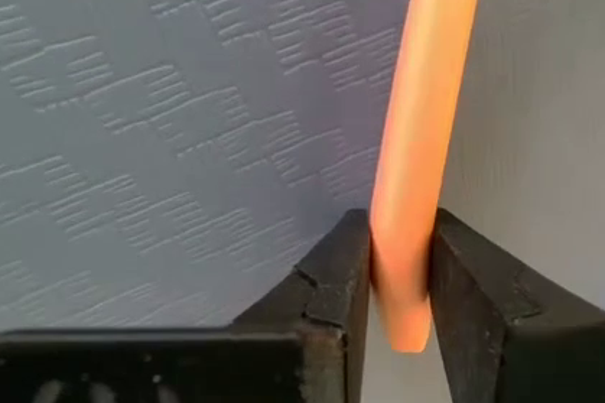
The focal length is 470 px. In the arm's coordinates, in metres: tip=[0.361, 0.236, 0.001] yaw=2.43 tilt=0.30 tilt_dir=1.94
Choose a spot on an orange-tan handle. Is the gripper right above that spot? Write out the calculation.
Orange-tan handle: pixel (426, 104)
Going straight down, the gripper lands at: (391, 214)
Gap right in the picture ≈ 0.000 m
Gap up in the picture ≈ 0.035 m
Picture right, in the arm's axes = (cos(yaw), sin(yaw)) = (cos(2.43), sin(2.43)) = (-0.757, 0.653)
Picture up, in the arm's axes = (-sin(yaw), cos(yaw)) = (-0.653, -0.757)
Move = gap right × picture right + gap up × picture up = 0.000 × (-0.757, 0.653) + 0.035 × (-0.653, -0.757) = (-0.023, -0.026) m
Goal = tip + move = (0.361, 0.236) + (-0.023, -0.026) = (0.338, 0.210) m
Distance to move = √((-0.023)² + (-0.026)²) = 0.035 m
Lined up (within 0.02 m)? 0.035 ≥ 0.02, so no
